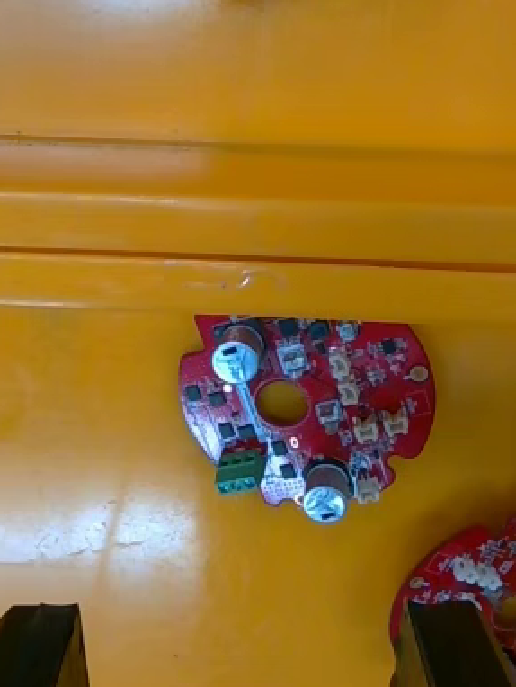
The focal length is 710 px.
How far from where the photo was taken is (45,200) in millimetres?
174

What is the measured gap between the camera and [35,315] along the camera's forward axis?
254 millimetres

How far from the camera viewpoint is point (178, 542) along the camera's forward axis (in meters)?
0.292

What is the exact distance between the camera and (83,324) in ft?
0.838

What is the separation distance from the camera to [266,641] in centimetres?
31.2

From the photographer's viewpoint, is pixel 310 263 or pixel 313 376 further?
pixel 313 376

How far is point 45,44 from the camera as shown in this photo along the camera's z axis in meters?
0.218

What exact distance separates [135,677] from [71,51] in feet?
0.858

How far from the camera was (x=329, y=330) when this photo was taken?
0.243m

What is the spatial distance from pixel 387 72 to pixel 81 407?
0.162 meters

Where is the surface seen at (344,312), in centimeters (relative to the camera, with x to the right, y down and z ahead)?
(2.3, -0.8, 18.6)

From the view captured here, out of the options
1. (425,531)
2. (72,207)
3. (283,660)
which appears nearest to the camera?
(72,207)

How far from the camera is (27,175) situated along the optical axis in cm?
18.8

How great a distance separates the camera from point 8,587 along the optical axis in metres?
0.302

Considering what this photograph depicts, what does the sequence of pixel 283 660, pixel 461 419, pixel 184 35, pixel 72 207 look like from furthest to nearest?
pixel 283 660 → pixel 461 419 → pixel 184 35 → pixel 72 207

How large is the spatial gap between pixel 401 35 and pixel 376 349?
104mm

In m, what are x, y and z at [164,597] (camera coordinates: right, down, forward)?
(-0.039, 0.106, 0.303)

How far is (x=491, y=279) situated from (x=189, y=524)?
16.4 cm

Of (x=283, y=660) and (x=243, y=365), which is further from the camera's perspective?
(x=283, y=660)

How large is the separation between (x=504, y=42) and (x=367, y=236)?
9.4 cm

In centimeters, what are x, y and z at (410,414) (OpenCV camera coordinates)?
(5.4, 2.5, 25.4)

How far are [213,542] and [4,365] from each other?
109 millimetres
